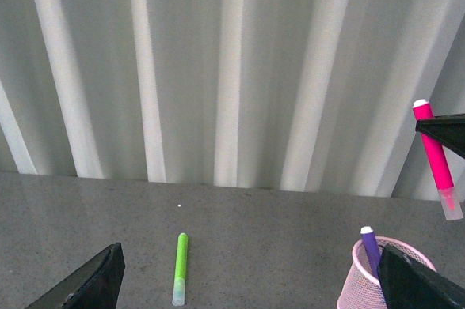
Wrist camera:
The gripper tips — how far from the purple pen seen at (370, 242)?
32.3 cm

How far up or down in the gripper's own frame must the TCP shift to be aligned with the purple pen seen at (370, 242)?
17.0 cm down

